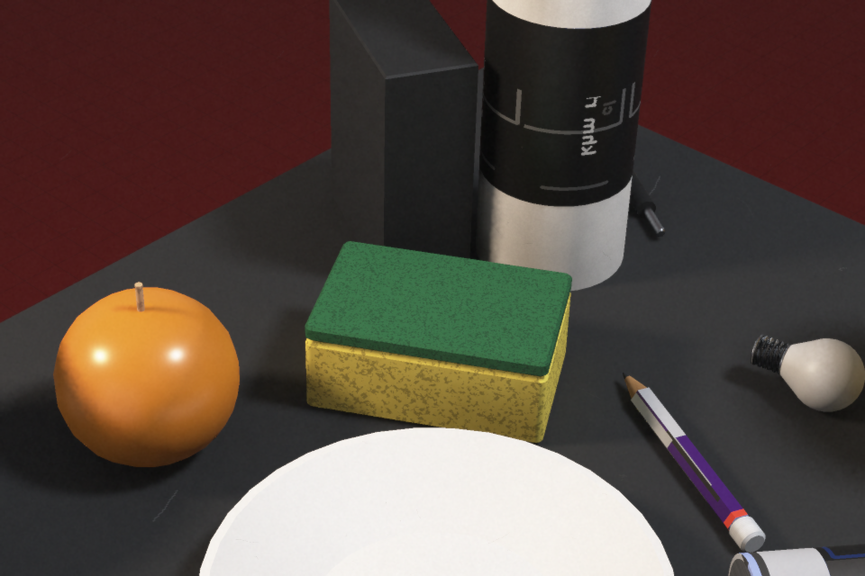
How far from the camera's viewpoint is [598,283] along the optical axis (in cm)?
67.4

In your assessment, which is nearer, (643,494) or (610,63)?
(643,494)

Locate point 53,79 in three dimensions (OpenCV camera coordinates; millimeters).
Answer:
(-503, -277, 2265)

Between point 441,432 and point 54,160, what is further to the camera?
point 54,160

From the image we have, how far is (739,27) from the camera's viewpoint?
7.985 feet

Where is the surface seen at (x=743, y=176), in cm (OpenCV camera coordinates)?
(13.5, -4.8, 74.1)

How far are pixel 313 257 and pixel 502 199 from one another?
0.083 metres

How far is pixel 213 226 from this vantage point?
0.700m

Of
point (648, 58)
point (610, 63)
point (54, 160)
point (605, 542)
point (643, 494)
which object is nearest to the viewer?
point (605, 542)

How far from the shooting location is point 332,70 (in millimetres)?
682

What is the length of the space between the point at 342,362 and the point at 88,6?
1950 mm

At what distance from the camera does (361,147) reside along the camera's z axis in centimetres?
65.9

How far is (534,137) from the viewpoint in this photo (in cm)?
63.0

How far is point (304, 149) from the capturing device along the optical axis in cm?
213.7

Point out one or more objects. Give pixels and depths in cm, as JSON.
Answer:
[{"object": "pencil", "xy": [696, 468], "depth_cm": 57.5}, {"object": "bulb", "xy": [814, 370], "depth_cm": 59.9}]

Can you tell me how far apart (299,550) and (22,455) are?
0.112 metres

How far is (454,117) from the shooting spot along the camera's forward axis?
0.631 metres

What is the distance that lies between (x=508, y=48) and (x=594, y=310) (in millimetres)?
110
